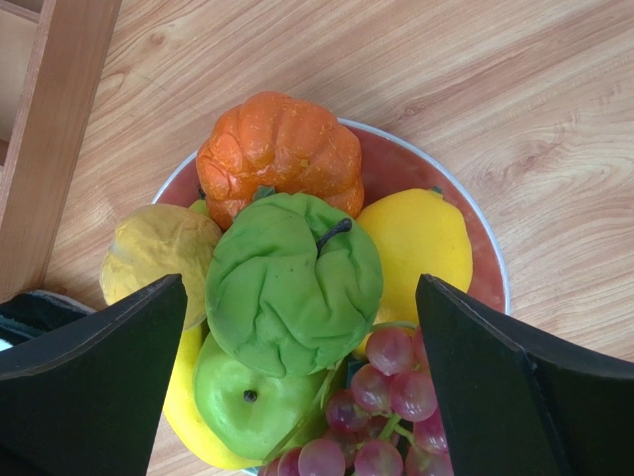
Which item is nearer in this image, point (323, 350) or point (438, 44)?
point (323, 350)

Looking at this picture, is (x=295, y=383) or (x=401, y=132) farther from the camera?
(x=401, y=132)

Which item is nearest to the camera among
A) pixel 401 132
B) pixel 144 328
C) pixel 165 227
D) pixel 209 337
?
pixel 144 328

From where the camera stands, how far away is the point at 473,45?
0.232 m

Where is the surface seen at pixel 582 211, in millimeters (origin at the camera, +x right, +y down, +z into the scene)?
(145, -15, 237)

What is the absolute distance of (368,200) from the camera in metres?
0.238

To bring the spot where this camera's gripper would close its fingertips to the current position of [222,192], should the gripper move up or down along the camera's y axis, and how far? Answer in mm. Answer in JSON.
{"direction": "up", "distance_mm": 37}

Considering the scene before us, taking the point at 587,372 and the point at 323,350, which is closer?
the point at 587,372

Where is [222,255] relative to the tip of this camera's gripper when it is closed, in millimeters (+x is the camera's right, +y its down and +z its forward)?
(-27, -10, 1)

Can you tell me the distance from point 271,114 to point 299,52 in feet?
0.284

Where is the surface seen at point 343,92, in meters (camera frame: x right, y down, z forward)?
(0.015, -0.084, 0.245)

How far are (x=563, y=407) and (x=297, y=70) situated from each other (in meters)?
0.224

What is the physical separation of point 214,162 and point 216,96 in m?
0.087

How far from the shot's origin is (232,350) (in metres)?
0.146

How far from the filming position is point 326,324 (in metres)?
0.138

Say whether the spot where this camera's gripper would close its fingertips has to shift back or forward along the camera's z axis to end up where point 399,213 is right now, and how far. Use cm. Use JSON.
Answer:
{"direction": "forward", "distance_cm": 4.1}

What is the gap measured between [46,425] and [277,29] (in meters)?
0.234

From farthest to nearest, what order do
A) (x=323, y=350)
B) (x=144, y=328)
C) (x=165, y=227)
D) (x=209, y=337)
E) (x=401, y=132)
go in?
(x=401, y=132), (x=209, y=337), (x=165, y=227), (x=323, y=350), (x=144, y=328)

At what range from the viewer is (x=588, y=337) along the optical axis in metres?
0.246

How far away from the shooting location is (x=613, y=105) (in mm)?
227

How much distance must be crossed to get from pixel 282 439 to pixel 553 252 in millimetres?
178

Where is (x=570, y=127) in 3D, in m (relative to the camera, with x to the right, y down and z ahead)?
(0.136, -0.059, 0.231)

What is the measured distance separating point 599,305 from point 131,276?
0.245m

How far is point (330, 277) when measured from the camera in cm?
14.3

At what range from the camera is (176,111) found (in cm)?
26.0

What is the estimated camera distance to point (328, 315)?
0.138 meters

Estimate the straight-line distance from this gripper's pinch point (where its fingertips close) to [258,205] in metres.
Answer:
0.035
